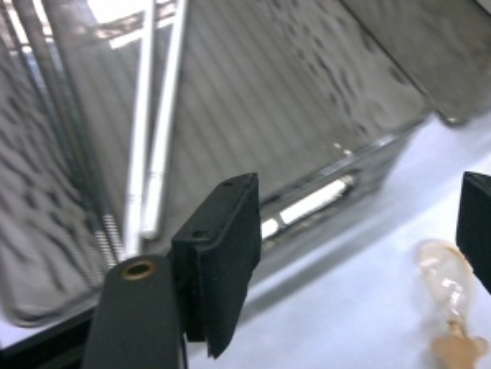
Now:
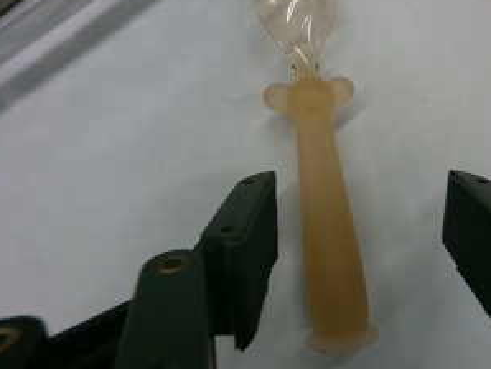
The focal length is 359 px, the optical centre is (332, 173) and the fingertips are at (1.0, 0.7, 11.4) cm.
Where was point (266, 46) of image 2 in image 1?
[421, 297]
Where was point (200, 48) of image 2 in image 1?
[377, 293]
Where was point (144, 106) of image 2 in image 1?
[338, 331]
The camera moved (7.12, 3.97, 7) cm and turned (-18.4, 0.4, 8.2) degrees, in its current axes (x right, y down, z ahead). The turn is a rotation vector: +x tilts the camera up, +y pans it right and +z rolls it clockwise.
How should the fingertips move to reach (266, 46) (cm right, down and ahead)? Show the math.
In image 1: (421, 297)
Lens distortion: small
Without the rotation = (421, 297) rotated by (18.4, -0.4, -8.2) degrees = (422, 165)
Shift in x = 422 - 266 = 156 px
Pixels from centre = 422 - 332 = 90 px
Depth = (focal length * move right - pixels from centre * move ahead) / shift = (359 * 7.12 - 90 * 7) / 156 = (2556.08 - 630) / 156 = 1926.08 / 156 = 12.3 cm
Right of the camera = (x - centre x) * depth / focal length = (266 - 332) * 12.3 / 359 = -2.3 cm
Down from the camera = (y - centre y) * depth / focal length = (46 - 173) * 12.3 / 359 = -4.4 cm
From the fingertips = (right, down, depth) - fingertips = (-2.3, -4.4, 12.3) - (1.0, 0.7, 11.4) = (-3.3, -5.1, 0.9) cm
Between the fingers? no
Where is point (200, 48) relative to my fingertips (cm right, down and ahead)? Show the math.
In image 1: (377, 293)
Lens distortion: small
Without the rotation = (377, 293) rotated by (18.4, -0.4, -8.2) degrees = (380, 167)
Shift in x = 380 - 200 = 180 px
Pixels from centre = 380 - 332 = 48 px
Depth = (focal length * move right - pixels from centre * move ahead) / shift = (359 * 7.12 - 48 * 7) / 180 = (2556.08 - 336) / 180 = 2220.08 / 180 = 12.3 cm
Right of the camera = (x - centre x) * depth / focal length = (200 - 332) * 12.3 / 359 = -4.5 cm
Down from the camera = (y - centre y) * depth / focal length = (48 - 173) * 12.3 / 359 = -4.3 cm
From the fingertips = (right, down, depth) - fingertips = (-4.5, -4.3, 12.3) - (1.0, 0.7, 11.4) = (-5.5, -5.0, 0.9) cm
Between the fingers? no
